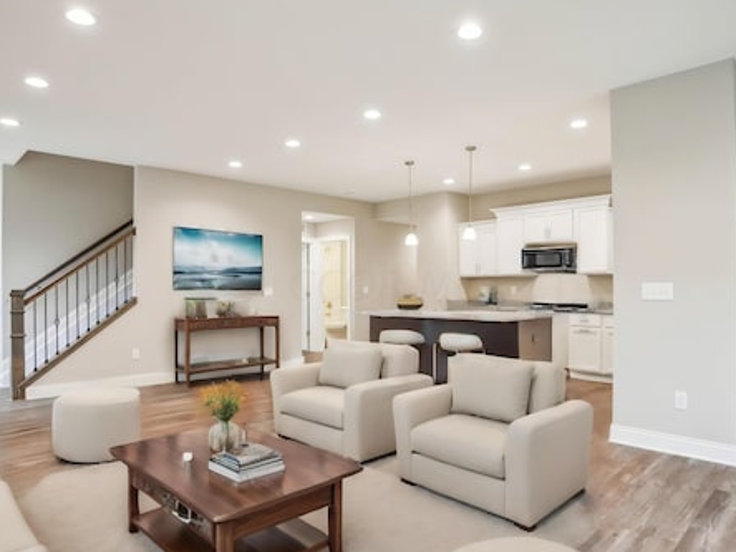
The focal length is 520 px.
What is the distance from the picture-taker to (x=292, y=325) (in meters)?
7.84

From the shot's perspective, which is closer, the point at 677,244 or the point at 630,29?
the point at 630,29

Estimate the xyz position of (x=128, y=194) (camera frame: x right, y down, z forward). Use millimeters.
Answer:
(-3354, -1139, 7501)

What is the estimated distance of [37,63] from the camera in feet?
11.9

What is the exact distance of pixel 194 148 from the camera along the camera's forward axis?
5.73 m

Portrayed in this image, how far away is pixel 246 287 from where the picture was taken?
290 inches

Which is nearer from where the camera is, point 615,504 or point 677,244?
point 615,504

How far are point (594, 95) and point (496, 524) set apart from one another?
3254mm

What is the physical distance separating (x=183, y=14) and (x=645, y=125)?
3185mm

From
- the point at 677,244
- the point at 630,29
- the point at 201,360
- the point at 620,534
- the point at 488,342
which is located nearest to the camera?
the point at 620,534

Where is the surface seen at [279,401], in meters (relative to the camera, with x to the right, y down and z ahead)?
(-0.69, 0.99, 4.08)

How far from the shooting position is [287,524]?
2.50 meters

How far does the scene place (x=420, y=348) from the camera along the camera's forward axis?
5.98 m

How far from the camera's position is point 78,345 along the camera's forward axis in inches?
240

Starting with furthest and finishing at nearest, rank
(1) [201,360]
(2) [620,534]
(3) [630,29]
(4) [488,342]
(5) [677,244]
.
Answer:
(1) [201,360]
(4) [488,342]
(5) [677,244]
(3) [630,29]
(2) [620,534]

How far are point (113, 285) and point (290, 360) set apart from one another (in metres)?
2.63

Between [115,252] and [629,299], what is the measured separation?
645cm

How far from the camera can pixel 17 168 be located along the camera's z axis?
6.68 metres

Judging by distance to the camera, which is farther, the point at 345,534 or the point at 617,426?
the point at 617,426

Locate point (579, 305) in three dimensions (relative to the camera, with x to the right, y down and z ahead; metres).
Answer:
(3.05, 0.43, 7.29)

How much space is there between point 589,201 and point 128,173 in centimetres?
639

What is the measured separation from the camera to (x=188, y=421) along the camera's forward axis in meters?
4.71

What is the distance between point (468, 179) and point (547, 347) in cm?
266
